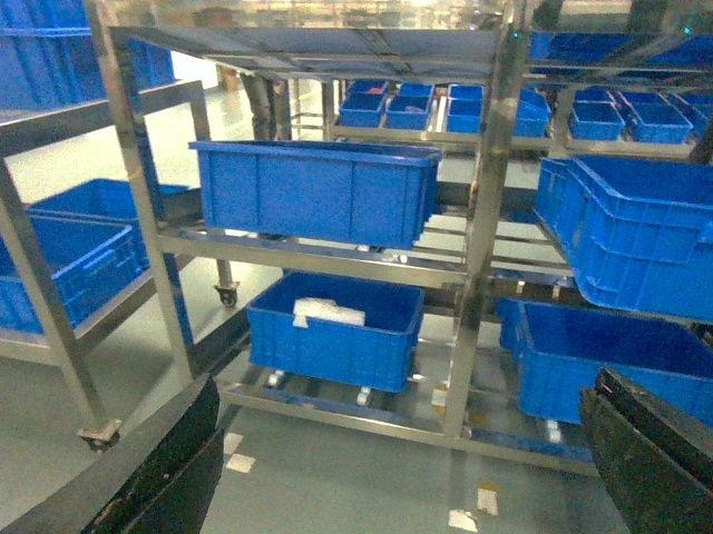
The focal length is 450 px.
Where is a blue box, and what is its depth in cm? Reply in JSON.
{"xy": [370, 355], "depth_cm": 109.3}
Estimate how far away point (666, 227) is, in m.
0.588
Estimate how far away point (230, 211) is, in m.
0.925
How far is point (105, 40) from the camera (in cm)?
75.9
